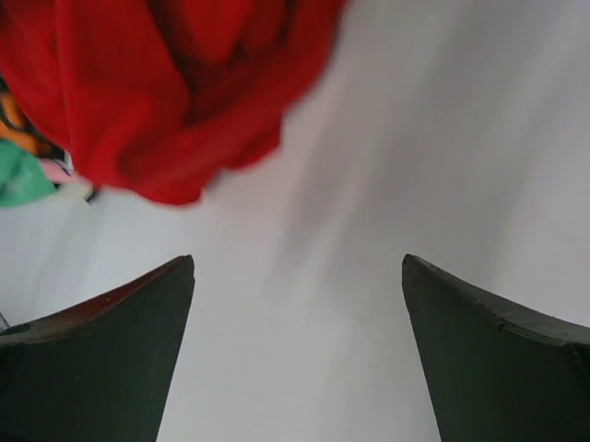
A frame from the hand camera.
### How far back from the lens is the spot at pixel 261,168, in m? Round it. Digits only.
0.31

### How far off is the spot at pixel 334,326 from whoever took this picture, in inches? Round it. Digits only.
10

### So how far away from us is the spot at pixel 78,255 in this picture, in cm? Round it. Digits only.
42

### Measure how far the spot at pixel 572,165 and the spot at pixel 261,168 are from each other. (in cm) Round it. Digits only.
22

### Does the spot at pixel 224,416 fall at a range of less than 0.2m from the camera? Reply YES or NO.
NO.

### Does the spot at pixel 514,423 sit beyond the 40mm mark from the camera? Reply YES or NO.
YES.

